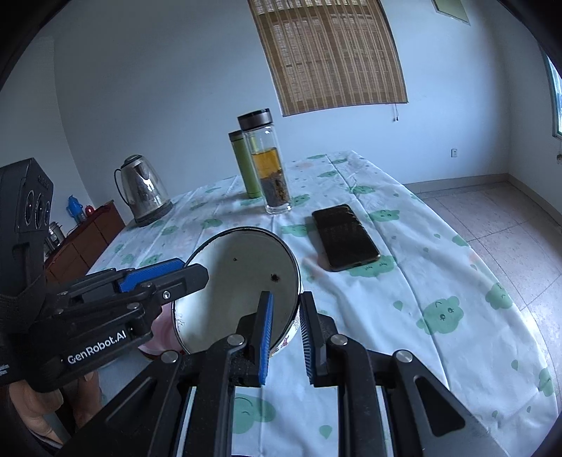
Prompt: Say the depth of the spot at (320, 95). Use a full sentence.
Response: The range from the camera to the spot at (320, 95) is 150.4 cm.

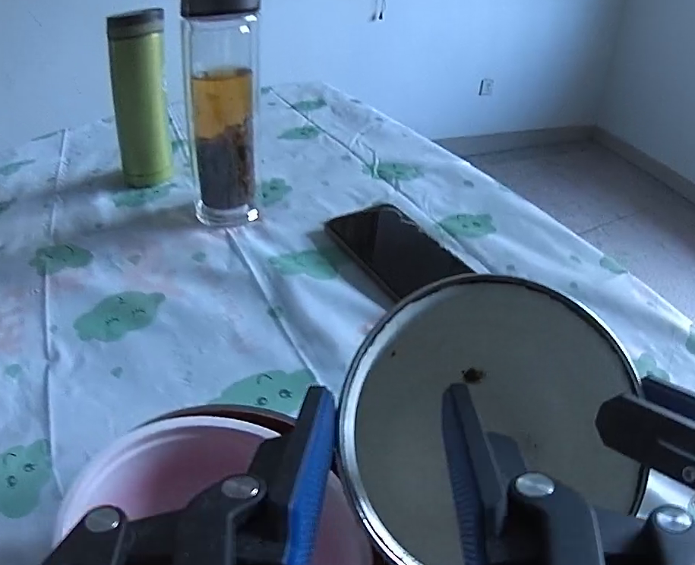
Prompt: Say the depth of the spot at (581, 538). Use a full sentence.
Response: The range from the camera to the spot at (581, 538) is 6.0 cm.

